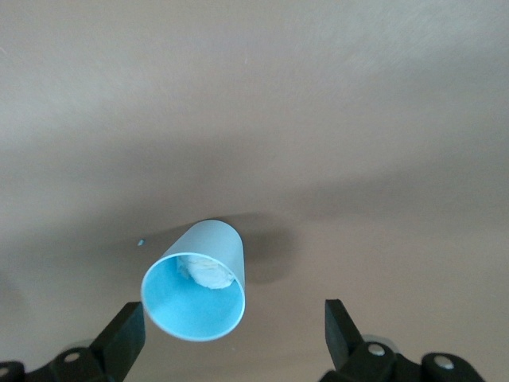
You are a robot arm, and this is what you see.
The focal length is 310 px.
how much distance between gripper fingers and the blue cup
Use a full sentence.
Right now, the blue cup is 104mm from the gripper tips.
